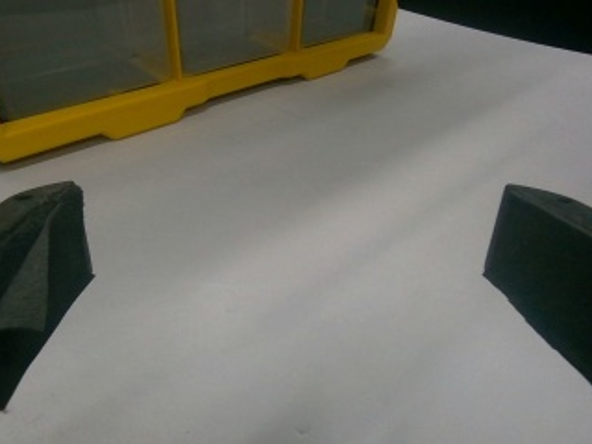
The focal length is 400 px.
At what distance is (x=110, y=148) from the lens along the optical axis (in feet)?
0.85

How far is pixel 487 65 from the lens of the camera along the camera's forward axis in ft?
1.51

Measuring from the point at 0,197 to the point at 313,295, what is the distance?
18.2 centimetres

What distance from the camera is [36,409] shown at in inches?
5.06

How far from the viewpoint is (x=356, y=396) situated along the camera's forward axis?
0.474 feet

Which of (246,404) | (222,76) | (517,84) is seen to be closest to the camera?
(246,404)

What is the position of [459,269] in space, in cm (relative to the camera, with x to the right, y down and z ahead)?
(7.9, 2.3, 20.0)

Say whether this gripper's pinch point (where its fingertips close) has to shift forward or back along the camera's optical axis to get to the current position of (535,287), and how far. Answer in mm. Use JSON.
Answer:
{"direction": "back", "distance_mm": 29}

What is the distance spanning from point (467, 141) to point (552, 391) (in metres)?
0.20

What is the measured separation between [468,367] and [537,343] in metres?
0.04

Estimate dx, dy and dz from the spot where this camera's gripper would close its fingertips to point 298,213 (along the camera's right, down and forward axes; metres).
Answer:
(0.004, 0.000, 0.117)

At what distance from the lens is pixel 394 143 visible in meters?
0.30

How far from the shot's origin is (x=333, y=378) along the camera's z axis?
0.490ft

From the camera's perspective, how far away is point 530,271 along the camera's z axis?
79 millimetres

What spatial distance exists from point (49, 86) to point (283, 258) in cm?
17.5

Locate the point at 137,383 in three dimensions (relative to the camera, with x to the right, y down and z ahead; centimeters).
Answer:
(-5.7, 5.8, 13.9)

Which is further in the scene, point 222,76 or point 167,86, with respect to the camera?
point 222,76

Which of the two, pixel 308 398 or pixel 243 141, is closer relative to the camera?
pixel 308 398

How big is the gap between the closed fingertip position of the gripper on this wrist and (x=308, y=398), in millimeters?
76

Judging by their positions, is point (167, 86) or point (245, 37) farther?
point (245, 37)

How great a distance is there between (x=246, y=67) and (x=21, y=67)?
6.51 inches

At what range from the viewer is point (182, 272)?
7.20 inches

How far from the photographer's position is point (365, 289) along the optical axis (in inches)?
7.29

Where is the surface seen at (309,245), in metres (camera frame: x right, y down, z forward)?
(0.007, 0.012, 0.205)

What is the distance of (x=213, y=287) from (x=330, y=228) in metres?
0.07

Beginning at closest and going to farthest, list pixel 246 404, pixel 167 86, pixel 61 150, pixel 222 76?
pixel 246 404
pixel 61 150
pixel 167 86
pixel 222 76

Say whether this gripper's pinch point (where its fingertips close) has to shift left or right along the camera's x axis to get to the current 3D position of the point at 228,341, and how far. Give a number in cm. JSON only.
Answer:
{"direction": "left", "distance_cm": 2.4}
